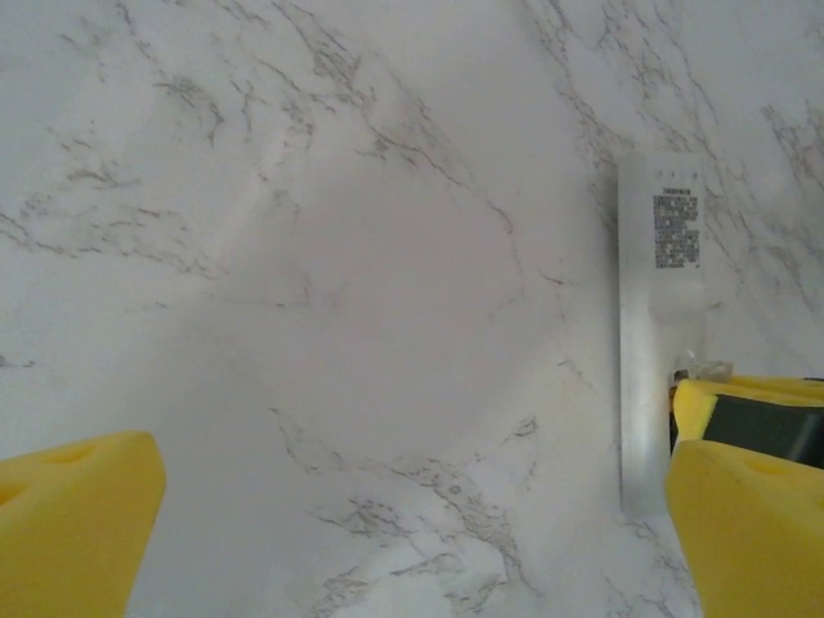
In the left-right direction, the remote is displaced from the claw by 4.6 inches right.
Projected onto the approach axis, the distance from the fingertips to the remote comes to 5.6 inches.
